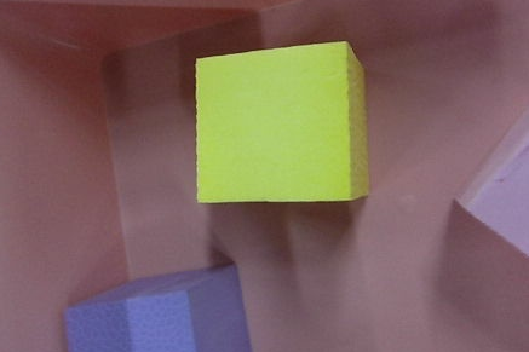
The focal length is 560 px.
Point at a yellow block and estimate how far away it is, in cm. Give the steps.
Location: (281, 113)
Opposite edges: (279, 49), (283, 201)
Size in the image = √((283 − 279)² + (201 − 49)²) = 152 px
Actual size ≈ 6.0 cm
Distance = focal length × actual size ÷ size in the image = 560 × 6.0 ÷ 152 = 22.1 cm
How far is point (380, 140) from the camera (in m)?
0.267
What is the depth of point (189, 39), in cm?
29.9
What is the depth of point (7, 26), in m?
0.252
